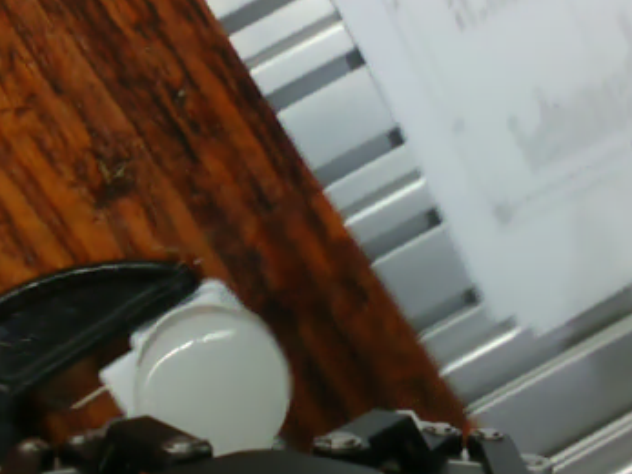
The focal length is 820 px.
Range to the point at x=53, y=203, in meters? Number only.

0.355

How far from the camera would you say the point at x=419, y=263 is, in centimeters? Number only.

37.0

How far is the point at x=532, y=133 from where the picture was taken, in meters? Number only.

0.367

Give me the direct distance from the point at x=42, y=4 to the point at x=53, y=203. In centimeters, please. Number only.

8.6

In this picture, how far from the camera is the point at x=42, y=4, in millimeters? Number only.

348

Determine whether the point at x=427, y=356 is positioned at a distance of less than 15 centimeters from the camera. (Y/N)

N

